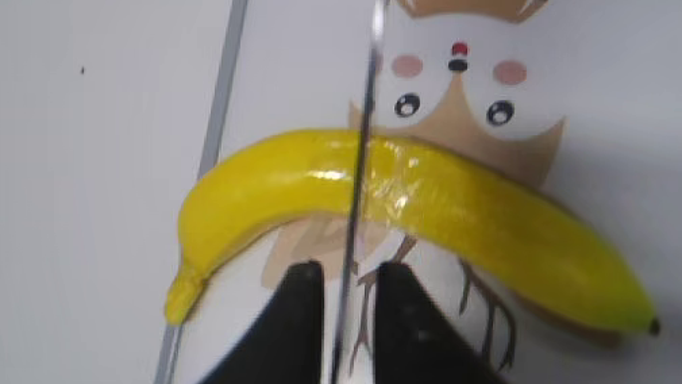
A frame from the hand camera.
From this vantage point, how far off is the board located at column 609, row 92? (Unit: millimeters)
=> 250 mm
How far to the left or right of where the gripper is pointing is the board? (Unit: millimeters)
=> Right: 99 mm
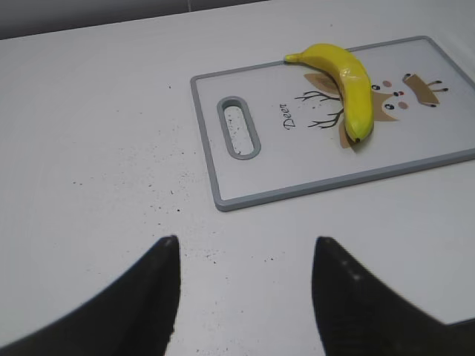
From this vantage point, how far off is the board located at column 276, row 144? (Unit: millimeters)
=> 436 mm
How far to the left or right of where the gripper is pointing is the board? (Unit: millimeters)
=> Right: 39 mm
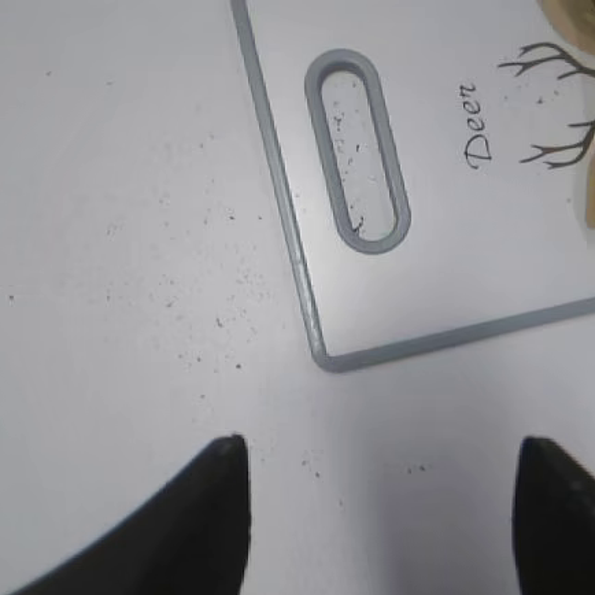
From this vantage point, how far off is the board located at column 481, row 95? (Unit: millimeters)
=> 358 mm
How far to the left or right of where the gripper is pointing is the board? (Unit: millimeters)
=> Right: 54 mm
